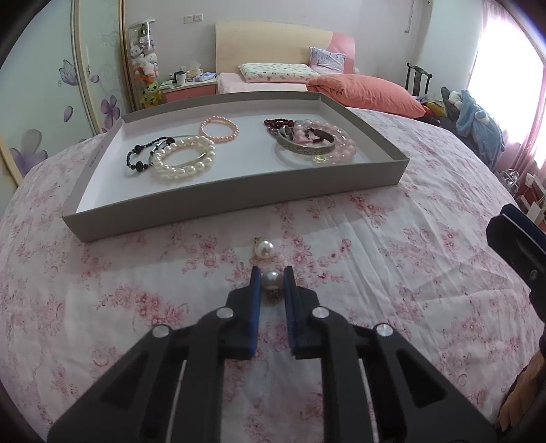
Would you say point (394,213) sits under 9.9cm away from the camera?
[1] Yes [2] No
2
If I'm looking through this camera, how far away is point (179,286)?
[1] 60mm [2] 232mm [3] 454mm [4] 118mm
4
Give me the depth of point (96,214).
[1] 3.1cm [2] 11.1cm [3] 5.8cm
2
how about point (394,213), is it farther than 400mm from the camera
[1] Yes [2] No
2
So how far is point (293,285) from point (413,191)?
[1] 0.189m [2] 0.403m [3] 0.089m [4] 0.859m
1
